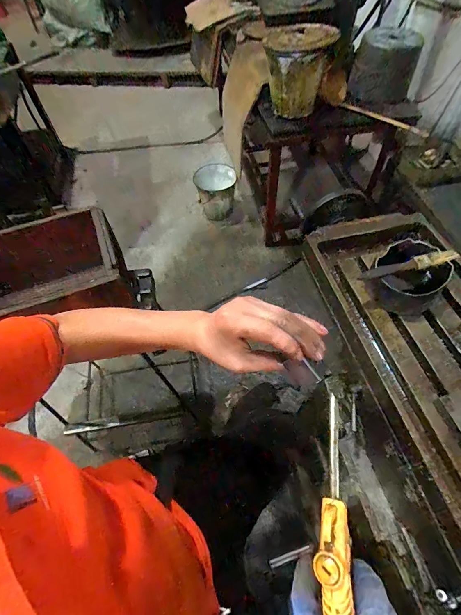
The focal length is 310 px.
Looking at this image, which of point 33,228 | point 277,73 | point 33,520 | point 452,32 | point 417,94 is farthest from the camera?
point 417,94

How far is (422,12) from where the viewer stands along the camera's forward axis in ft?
5.322

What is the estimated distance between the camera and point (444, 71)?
1.633m

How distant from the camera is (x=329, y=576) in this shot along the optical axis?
20.6 centimetres

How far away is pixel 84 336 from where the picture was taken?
0.356m

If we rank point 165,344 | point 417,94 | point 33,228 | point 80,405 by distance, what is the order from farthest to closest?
point 417,94
point 80,405
point 33,228
point 165,344

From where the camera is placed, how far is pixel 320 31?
1081 mm

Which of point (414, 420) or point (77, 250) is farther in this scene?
point (77, 250)

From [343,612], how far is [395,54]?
1.646 metres

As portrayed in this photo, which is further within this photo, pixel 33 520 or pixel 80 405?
pixel 80 405

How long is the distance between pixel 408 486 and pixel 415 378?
14.7 centimetres

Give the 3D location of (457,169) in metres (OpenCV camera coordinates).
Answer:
(0.964, -0.589, 1.348)

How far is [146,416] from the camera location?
1019 millimetres

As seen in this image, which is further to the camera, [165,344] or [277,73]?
[277,73]

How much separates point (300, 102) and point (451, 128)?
1.019 meters

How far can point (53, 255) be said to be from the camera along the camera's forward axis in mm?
753

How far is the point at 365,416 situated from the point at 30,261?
802 millimetres

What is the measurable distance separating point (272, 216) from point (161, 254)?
2.273ft

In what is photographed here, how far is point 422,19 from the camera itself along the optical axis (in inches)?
63.88

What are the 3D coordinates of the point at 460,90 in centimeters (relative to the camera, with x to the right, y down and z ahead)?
(117.5, -111.4, 162.3)

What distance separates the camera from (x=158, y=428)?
1012mm

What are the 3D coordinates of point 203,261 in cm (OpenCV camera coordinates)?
(-16.4, -27.6, 188.4)

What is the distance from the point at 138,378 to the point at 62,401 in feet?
1.059
